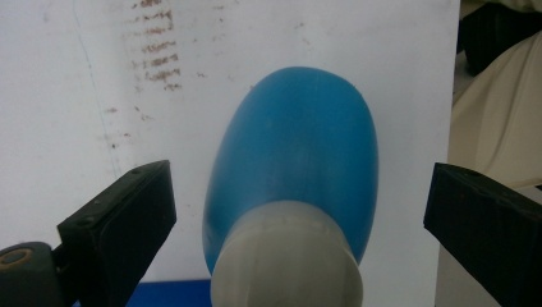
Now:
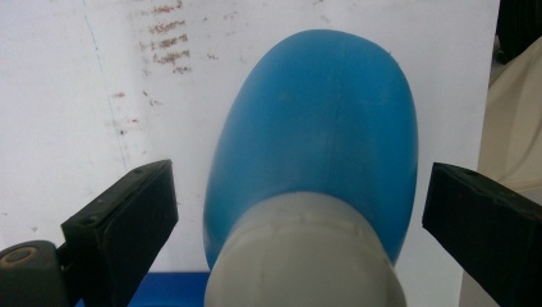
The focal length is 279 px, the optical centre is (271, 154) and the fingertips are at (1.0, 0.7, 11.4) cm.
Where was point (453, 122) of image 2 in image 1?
[423, 132]
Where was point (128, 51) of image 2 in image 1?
[121, 69]
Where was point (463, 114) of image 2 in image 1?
[432, 125]
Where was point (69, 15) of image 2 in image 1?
[63, 35]
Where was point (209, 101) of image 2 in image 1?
[198, 116]
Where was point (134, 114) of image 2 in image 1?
[126, 128]
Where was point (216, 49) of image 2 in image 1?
[205, 68]
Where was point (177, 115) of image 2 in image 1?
[167, 129]
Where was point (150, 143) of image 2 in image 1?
[141, 156]
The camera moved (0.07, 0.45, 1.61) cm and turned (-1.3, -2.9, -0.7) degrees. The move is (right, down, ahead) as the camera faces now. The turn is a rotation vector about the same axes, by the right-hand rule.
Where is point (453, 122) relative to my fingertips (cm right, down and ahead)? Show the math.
Same point in image 1: (423, 132)
Lens distortion: small
Without the rotation = (423, 132) rotated by (1.3, 2.9, 0.7) degrees = (442, 127)
Parallax in x = 442 − 453 = -11 px
Pixels from centre = 442 − 271 = 171 px
Depth = (focal length × move right − pixels from centre × move ahead) ÷ parallax = (279 × 0.07 − 171 × 1.61) ÷ (-11) = (19.53 − 275.31) ÷ (-11) = -255.78 ÷ (-11) = 23.3 cm
Right of the camera ≈ 15.4 cm
Down from the camera ≈ -2.7 cm
Offset = (right, down, depth) − fingertips = (15.4, -2.7, 23.3) − (1.0, 0.7, 11.4) = (14.4, -3.4, 11.9) cm
Between the fingers? no
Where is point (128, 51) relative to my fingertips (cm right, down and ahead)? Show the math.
Same point in image 1: (121, 69)
Lens distortion: small
Without the rotation = (121, 69) rotated by (1.3, 2.9, 0.7) degrees = (139, 63)
Parallax in y = 63 − 51 = 12 px
Pixels from centre = 63 − 154 = -91 px
Depth = (focal length × move down − pixels from centre × move ahead) ÷ parallax = (279 × 0.45 − (-91) × 1.61) ÷ 12 = (125.55 − (-146.51)) ÷ 12 = 272.06 ÷ 12 = 22.7 cm
Right of the camera = (x − centre x) × depth ÷ focal length = (128 − 271) × 22.7 ÷ 279 = -11.6 cm
Down from the camera = (y − centre y) × depth ÷ focal length = (51 − 154) × 22.7 ÷ 279 = -8.4 cm
Offset = (right, down, depth) − fingertips = (-11.6, -8.4, 22.7) − (1.0, 0.7, 11.4) = (-12.6, -9.1, 11.3) cm
Between the fingers? no
